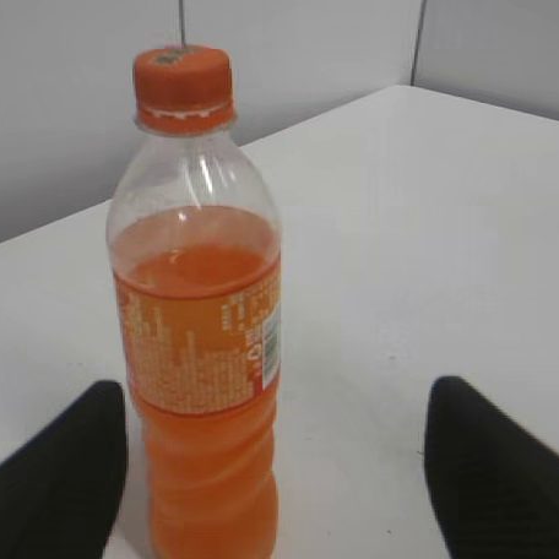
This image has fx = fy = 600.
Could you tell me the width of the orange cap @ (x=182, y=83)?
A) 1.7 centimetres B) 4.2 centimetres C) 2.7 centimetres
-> C
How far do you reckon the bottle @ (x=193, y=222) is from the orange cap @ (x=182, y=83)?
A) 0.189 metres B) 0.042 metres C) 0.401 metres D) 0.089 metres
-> B
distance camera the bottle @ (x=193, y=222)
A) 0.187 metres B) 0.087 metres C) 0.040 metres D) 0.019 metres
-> A
